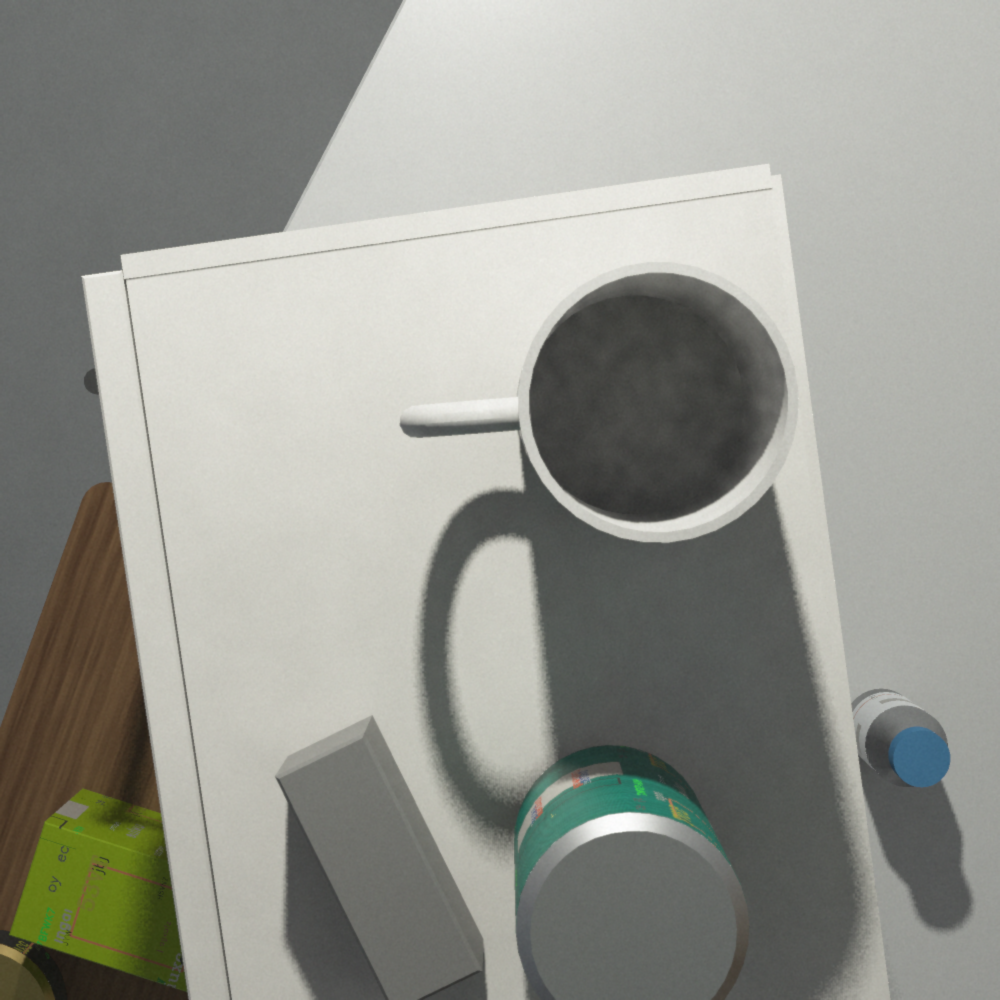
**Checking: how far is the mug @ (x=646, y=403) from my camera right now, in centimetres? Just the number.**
65.4

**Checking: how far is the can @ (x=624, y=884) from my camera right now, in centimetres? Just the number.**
54.2

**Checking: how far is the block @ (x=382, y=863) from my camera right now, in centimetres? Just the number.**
62.5

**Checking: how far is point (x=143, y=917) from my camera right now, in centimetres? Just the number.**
103.4

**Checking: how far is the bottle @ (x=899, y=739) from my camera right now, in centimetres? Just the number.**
101.5

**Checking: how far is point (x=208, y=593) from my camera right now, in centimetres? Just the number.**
66.1

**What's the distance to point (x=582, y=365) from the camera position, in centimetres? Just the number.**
65.4

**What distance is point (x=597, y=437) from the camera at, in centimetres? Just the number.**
65.5

